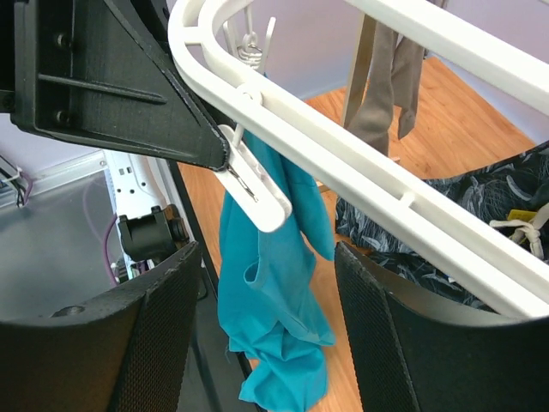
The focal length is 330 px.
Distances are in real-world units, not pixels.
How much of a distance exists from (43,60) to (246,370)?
0.484 meters

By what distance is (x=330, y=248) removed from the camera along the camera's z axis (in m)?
0.382

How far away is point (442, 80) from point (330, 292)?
0.597m

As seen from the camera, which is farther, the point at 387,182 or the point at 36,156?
the point at 36,156

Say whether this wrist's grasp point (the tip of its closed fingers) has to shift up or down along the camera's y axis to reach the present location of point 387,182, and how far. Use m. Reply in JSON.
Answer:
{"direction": "up", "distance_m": 0.028}

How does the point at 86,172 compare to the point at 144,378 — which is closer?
the point at 144,378

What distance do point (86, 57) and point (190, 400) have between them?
19.31 inches

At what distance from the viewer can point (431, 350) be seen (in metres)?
0.061

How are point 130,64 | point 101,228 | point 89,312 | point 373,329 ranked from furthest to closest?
1. point 101,228
2. point 130,64
3. point 373,329
4. point 89,312

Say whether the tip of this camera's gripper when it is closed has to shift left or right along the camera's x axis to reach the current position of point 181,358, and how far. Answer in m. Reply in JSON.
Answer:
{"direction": "left", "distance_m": 0.030}

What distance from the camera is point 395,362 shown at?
0.078m

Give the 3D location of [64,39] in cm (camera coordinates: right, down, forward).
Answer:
(-8.2, -6.6, 13.0)

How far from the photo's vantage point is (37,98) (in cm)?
12.8

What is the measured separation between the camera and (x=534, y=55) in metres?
0.638

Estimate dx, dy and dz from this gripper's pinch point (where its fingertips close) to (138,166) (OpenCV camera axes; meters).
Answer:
(-0.184, -0.074, 0.315)

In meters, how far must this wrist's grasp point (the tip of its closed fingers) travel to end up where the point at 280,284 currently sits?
0.215

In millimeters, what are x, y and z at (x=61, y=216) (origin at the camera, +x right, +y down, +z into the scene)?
(-420, 24, 660)

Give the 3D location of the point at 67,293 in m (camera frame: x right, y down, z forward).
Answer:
(-0.356, 0.155, 0.575)

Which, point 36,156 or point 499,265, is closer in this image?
point 499,265

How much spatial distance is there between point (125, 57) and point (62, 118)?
0.039 meters

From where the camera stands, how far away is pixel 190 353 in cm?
51.3

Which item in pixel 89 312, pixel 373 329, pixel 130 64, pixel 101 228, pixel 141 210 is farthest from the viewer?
pixel 101 228

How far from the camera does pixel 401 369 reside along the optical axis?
0.074 m

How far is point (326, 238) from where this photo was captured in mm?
374

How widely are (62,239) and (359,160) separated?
2.234 feet

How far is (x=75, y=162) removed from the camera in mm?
726

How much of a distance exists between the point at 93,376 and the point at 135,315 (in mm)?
17
